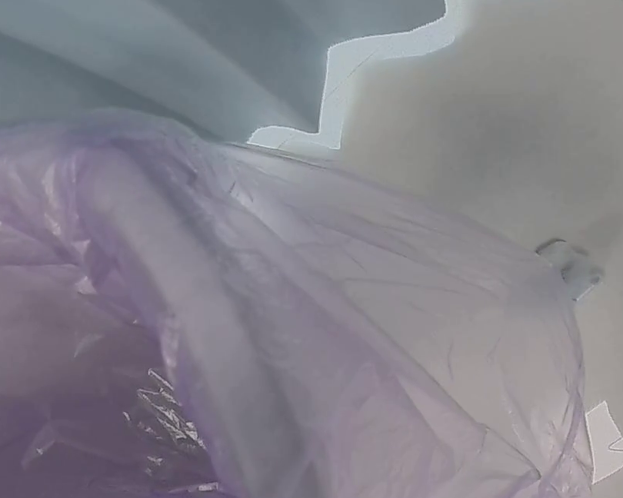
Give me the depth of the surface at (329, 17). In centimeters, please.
It's 49.5cm away.
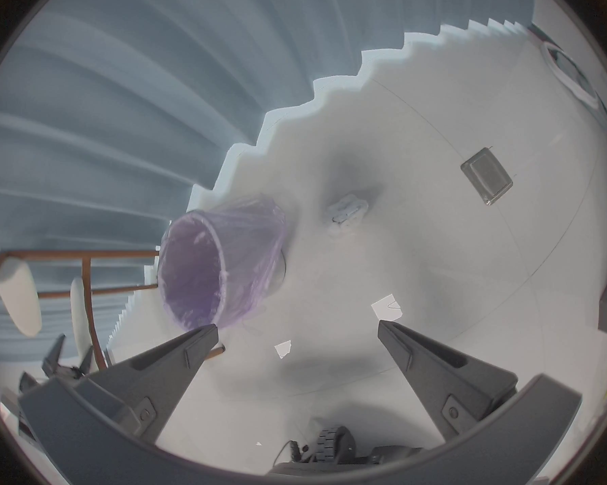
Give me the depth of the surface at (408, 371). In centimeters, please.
It's 6.4cm away.
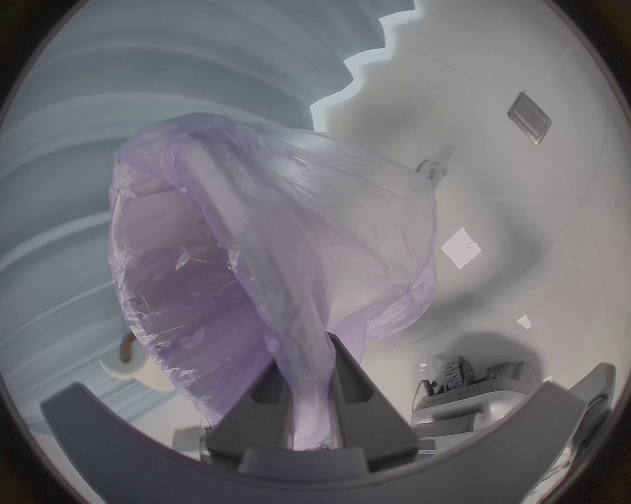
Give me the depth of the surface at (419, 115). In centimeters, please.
It's 33.5cm away.
